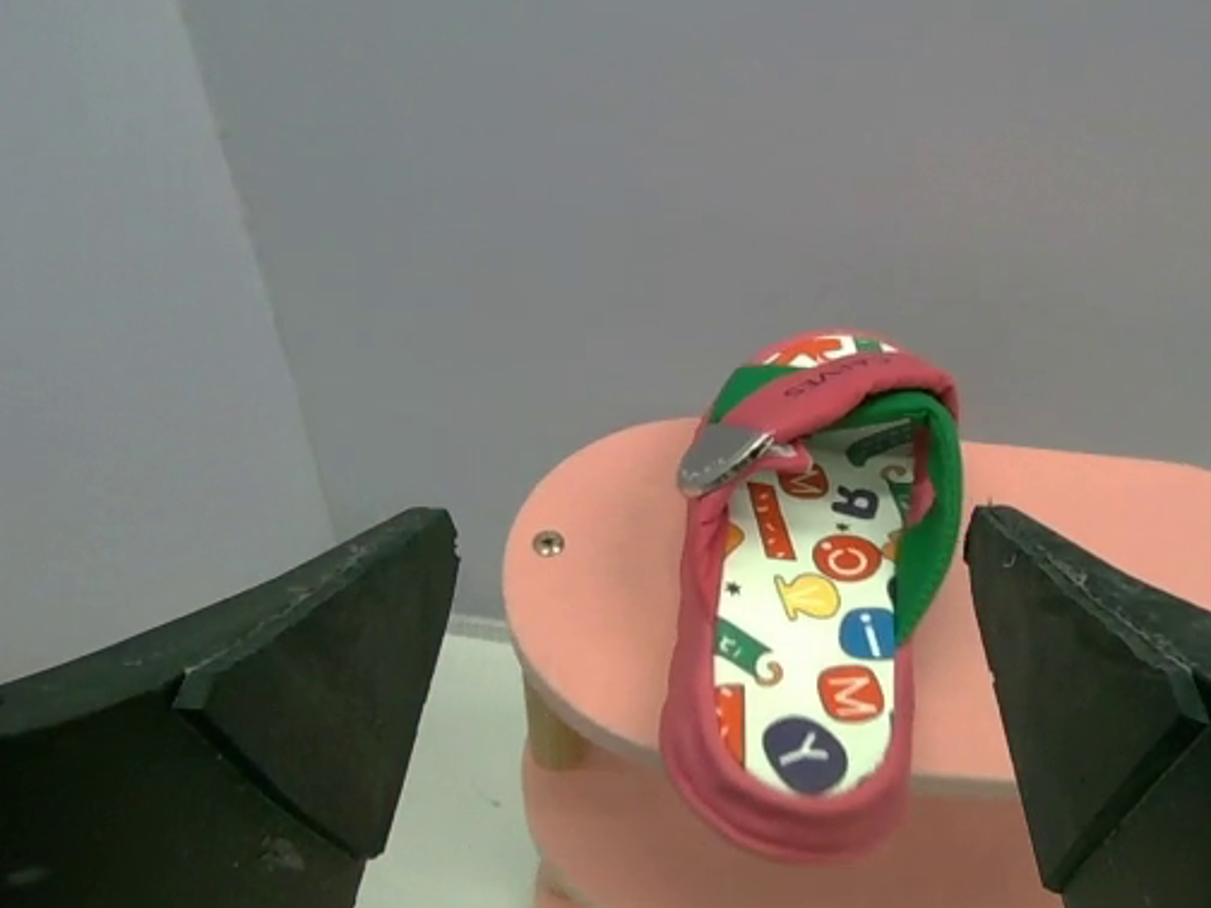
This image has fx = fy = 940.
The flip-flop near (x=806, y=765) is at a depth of 28 cm.
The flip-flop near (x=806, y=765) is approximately 9 cm in width.
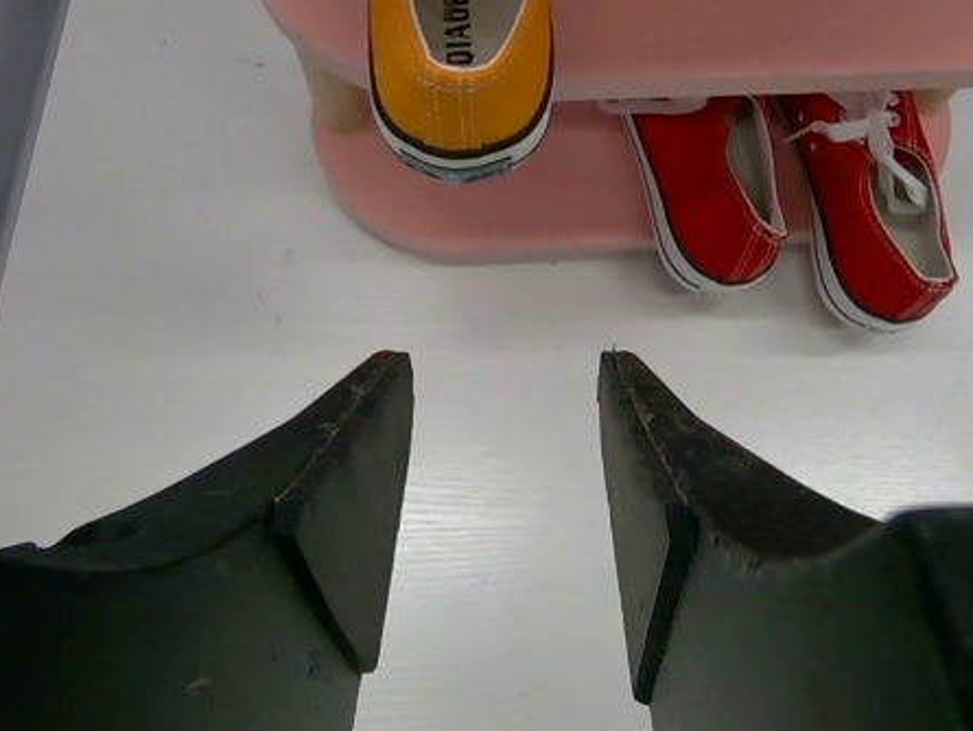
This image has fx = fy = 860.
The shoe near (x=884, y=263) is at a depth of 43 cm.
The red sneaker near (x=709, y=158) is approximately 7 cm in width.
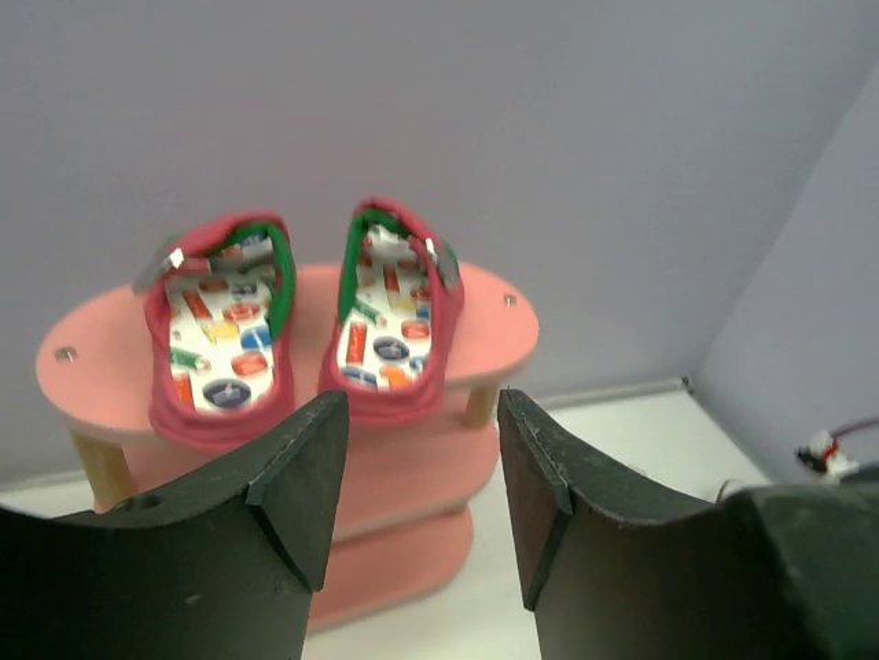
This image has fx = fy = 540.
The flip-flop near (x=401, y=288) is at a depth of 42 cm.
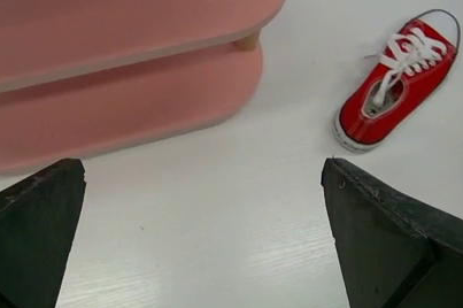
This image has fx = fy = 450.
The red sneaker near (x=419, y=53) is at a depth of 56 cm.
